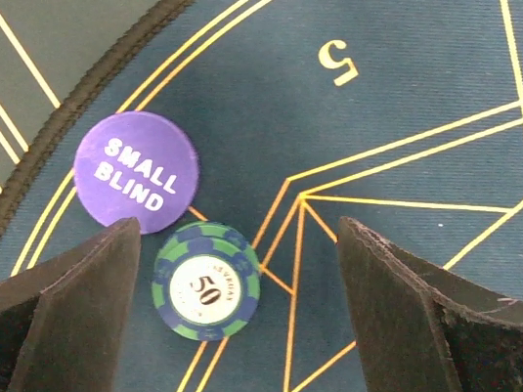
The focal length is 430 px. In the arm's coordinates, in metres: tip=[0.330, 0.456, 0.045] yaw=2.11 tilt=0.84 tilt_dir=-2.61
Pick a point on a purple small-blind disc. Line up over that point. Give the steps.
Purple small-blind disc: pixel (136, 159)
Where the gripper would land: (235, 246)
Offset right in the picture ≈ -0.038 m
Offset up in the picture ≈ 0.033 m
Picture right, in the arm's axes = (cos(yaw), sin(yaw)) = (cos(2.11), sin(2.11)) = (-0.513, 0.858)
Picture up, in the arm's axes = (-sin(yaw), cos(yaw)) = (-0.858, -0.513)
Move = offset right × picture right + offset up × picture up = -0.038 × (-0.513, 0.858) + 0.033 × (-0.858, -0.513) = (-0.009, -0.050) m
Target = tip + move = (0.330, 0.456) + (-0.009, -0.050) = (0.321, 0.406) m
Length of the move = √((-0.009)² + (-0.050)²) = 0.051 m
Lined up before the move (within 0.02 m)? 0.051 ≥ 0.02, so no
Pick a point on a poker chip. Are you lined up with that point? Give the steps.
Poker chip: pixel (205, 283)
Where the gripper would land: (235, 246)
Offset right in the picture ≈ -0.011 m
Offset up in the picture ≈ -0.013 m
Picture right, in the arm's axes = (cos(yaw), sin(yaw)) = (cos(2.11), sin(2.11)) = (-0.513, 0.858)
Picture up, in the arm's axes = (-sin(yaw), cos(yaw)) = (-0.858, -0.513)
Move = offset right × picture right + offset up × picture up = -0.011 × (-0.513, 0.858) + (-0.013) × (-0.858, -0.513) = (0.017, -0.003) m
Target = tip + move = (0.330, 0.456) + (0.017, -0.003) = (0.347, 0.453) m
Length of the move = √(0.017² + (-0.003)²) = 0.017 m
Lined up (within 0.02 m)? 0.017 < 0.02, so yes
